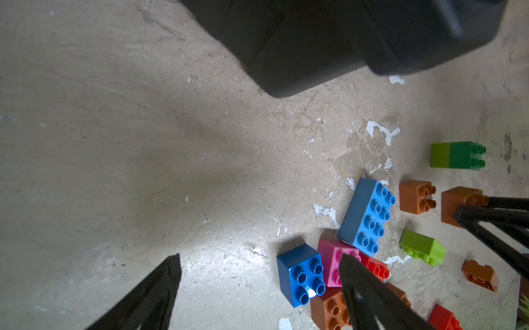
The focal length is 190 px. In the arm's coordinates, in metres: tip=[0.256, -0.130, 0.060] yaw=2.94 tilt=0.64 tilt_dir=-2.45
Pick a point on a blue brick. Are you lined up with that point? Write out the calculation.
Blue brick: pixel (300, 266)
Where the gripper would land, going straight down: (234, 233)
Offset right in the picture: about 0.047 m
Offset up in the picture: about -0.025 m
Picture right, in the arm's axes = (cos(yaw), sin(yaw)) = (cos(2.94), sin(2.94)) = (-0.980, 0.200)
Picture up, in the arm's axes = (-sin(yaw), cos(yaw)) = (-0.200, -0.980)
Move = offset right * picture right + offset up * picture up = 0.047 * (-0.980, 0.200) + (-0.025) * (-0.200, -0.980) = (-0.041, 0.034) m
Goal = tip + move = (0.256, -0.130) + (-0.041, 0.034) = (0.215, -0.096) m
Length of the move = sqrt((-0.041)^2 + 0.034^2) = 0.053 m
Lined up (within 0.02 m)? 0.053 >= 0.02, so no
